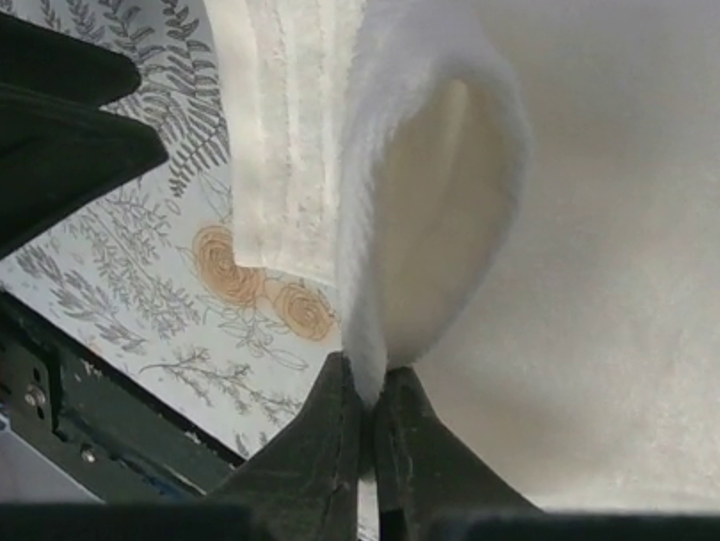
Distance of the point at (630, 257) from the lens?
Options: 440 mm | 223 mm | 619 mm | 313 mm
Answer: 223 mm
Distance of the point at (511, 162) from the lens?
Options: 76 mm | 143 mm
Answer: 143 mm
Distance of the point at (379, 180) from the lens?
Options: 128 mm | 66 mm | 248 mm | 480 mm
Answer: 128 mm
Distance of the point at (306, 276) from the lens?
Options: 307 mm | 214 mm
Answer: 307 mm
Distance of the point at (189, 401) from the lens?
Options: 130 mm | 405 mm | 230 mm
Answer: 405 mm
Distance of the point at (127, 532) from the lens?
Options: 33 mm | 53 mm
Answer: 33 mm
quick q: the point at (57, 132) under 400 mm from the cam?
Options: Yes | No
Answer: Yes
How far is the point at (511, 162) from the point at (306, 276)?
Options: 173 mm | 37 mm | 80 mm
Answer: 173 mm
